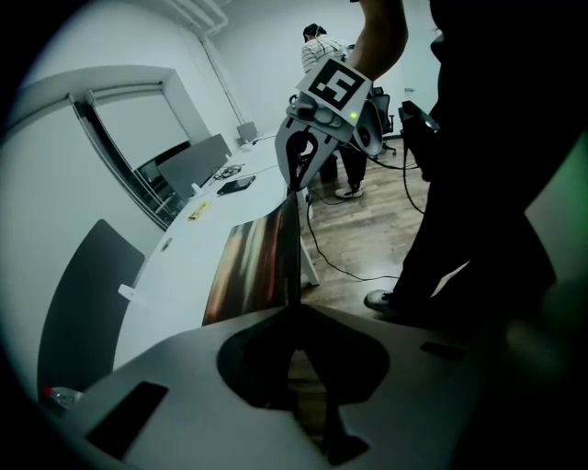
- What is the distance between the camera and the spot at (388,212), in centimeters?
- It's 115.1 cm away.
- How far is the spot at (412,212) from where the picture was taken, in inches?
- The depth is 41.5 in.
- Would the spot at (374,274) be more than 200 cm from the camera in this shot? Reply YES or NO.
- NO
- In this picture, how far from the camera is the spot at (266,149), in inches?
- Depth: 31.6 in.
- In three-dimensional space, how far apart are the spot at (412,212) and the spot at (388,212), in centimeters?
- roughly 24.5 cm
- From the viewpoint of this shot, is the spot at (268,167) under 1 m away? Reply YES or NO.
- YES
